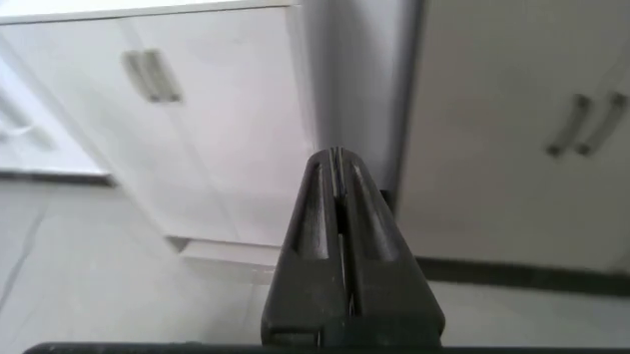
For my depth test, please say which of the spot at column 104, row 186 and the spot at column 151, row 73 is the farther object.
[A] the spot at column 151, row 73 [B] the spot at column 104, row 186
[B]
If you measured from the camera, would the spot at column 610, row 110 or the spot at column 433, row 41 be closer?
[A] the spot at column 610, row 110 [B] the spot at column 433, row 41
[B]
Under 70 centimeters from the camera, the spot at column 439, row 58?
[A] Yes [B] No
[A]
What's the straight distance from the spot at column 584, row 105 over to the spot at column 612, row 81?
[A] 5.1 centimeters [B] 3.5 centimeters
[A]
